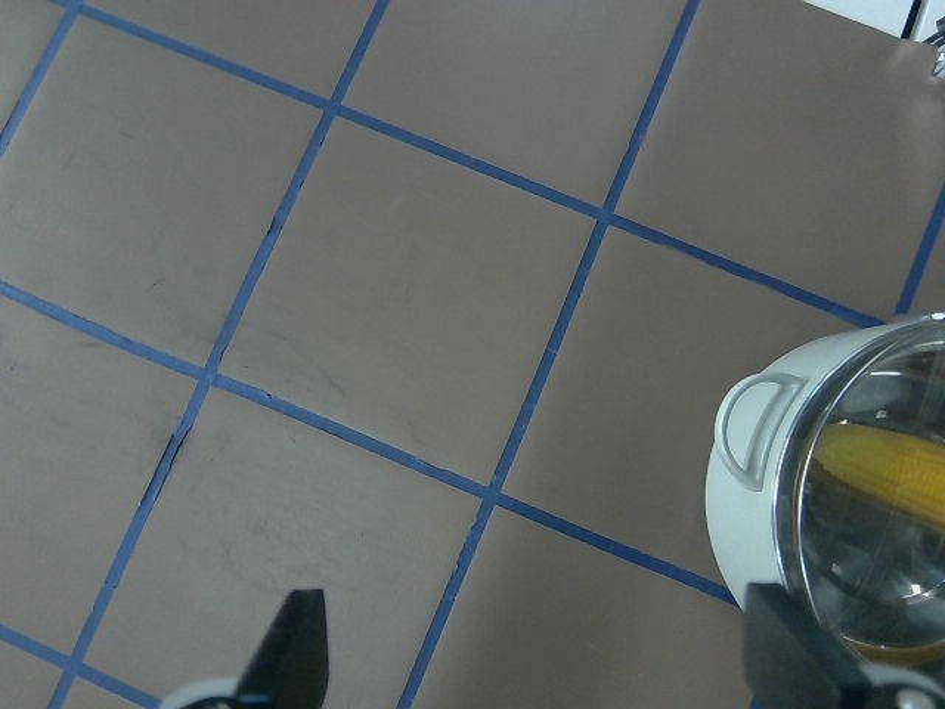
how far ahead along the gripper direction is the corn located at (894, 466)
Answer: 0.27 m
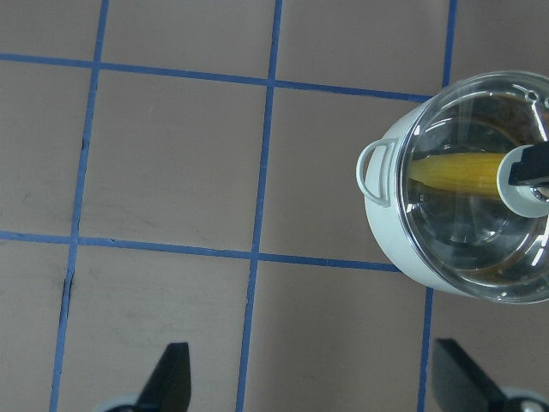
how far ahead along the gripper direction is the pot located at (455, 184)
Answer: 0.31 m
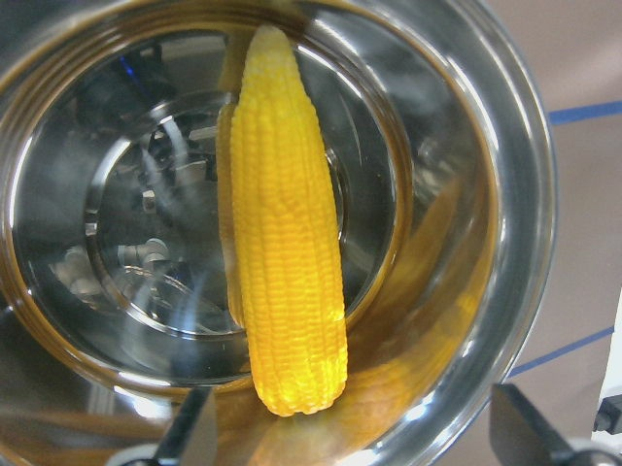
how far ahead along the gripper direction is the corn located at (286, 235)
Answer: 0.04 m
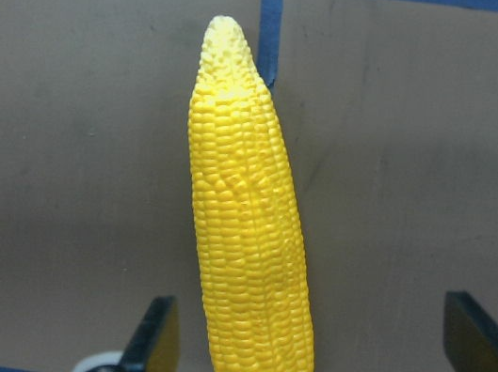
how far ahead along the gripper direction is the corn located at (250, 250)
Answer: 0.03 m
